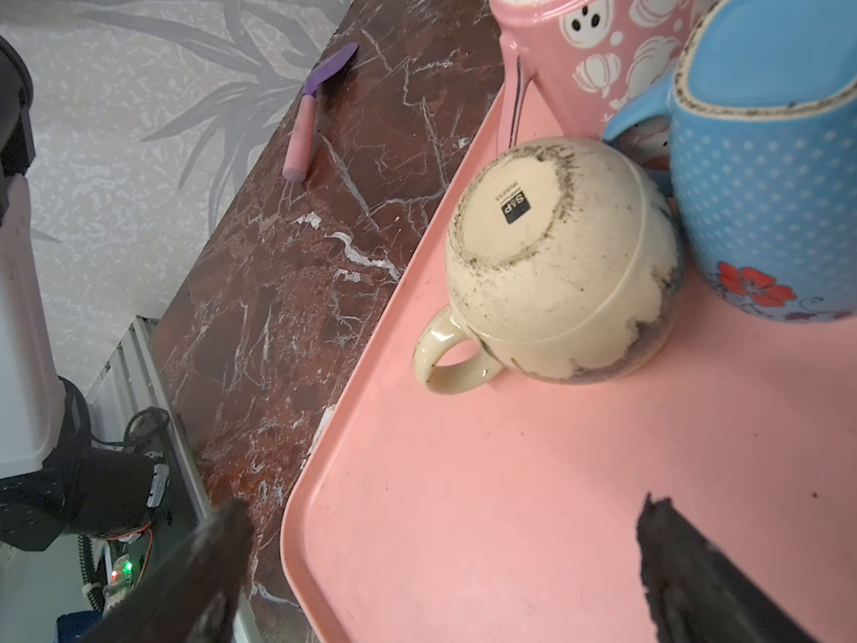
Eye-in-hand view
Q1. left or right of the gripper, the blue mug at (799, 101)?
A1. I'd say right.

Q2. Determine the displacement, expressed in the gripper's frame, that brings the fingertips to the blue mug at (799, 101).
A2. Shift 9.4 cm right, 7.1 cm up and 5.7 cm forward.

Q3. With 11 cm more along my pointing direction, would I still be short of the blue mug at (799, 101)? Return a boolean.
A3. false

